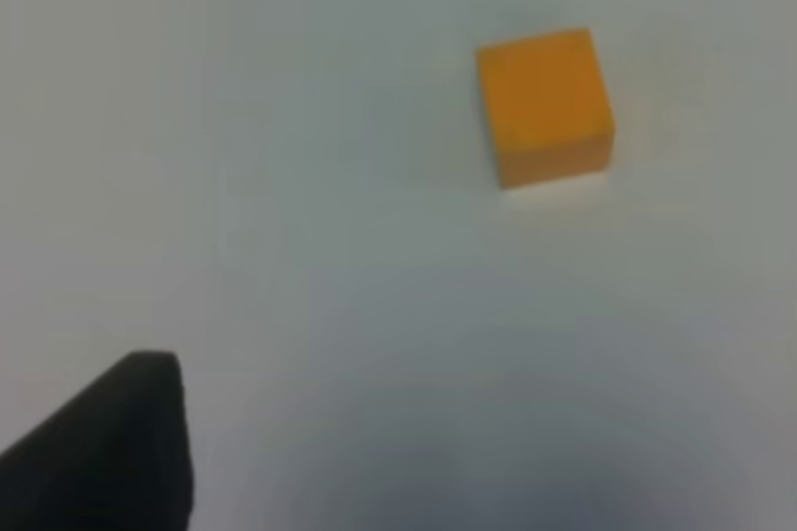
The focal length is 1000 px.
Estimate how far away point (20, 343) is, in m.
0.322
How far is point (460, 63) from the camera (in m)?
0.357
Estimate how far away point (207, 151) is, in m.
0.345
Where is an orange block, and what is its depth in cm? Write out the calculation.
Location: (548, 110)
Endpoints: (489, 119), (607, 95)
Size in pixels = √((607 − 489)² + (119 − 95)²) = 120 px
Physical size ≈ 3.7 cm
Distance from the camera = focal length × physical size ÷ size in pixels = 1000 × 3.7 ÷ 120 = 30.8 cm
